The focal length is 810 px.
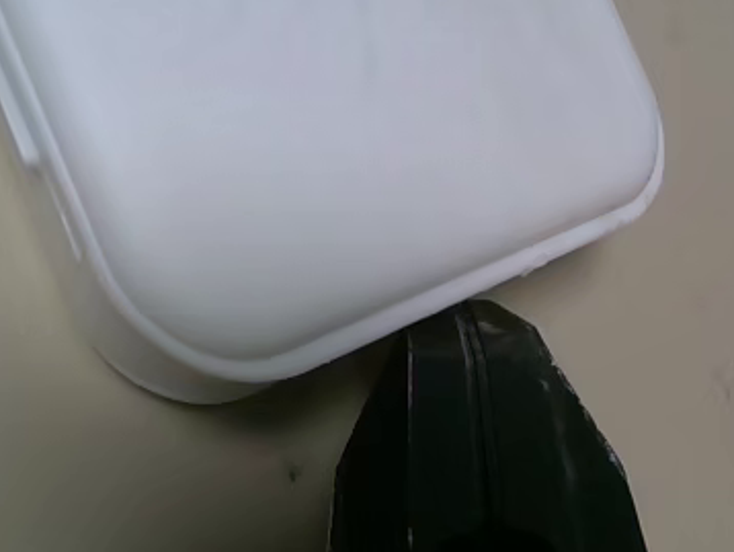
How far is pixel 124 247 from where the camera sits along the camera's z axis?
0.314 ft

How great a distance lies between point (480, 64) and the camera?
11.5 cm

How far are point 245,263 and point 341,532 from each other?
34 mm

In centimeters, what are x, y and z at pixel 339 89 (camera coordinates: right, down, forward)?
(-0.4, -2.4, 10.6)

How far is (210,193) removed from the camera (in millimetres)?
99

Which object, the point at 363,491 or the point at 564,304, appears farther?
the point at 564,304

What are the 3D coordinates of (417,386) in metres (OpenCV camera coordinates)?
(0.006, 0.013, 0.096)

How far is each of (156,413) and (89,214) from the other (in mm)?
31

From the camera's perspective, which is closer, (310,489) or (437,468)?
(437,468)

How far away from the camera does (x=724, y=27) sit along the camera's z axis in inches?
6.48

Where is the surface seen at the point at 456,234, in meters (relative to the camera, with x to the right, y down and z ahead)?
(0.012, -0.006, 0.109)

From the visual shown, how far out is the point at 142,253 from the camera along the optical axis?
9.6cm

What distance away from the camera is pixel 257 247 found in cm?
10.0

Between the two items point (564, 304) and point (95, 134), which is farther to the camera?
point (564, 304)

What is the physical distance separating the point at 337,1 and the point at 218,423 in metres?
0.061

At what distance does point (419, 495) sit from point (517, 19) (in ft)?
0.239

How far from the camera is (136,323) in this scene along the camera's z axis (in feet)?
0.320

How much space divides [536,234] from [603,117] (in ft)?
0.075

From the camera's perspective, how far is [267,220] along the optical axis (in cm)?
10.0

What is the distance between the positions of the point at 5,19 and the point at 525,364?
76 mm

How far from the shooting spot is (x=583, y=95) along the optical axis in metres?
0.121
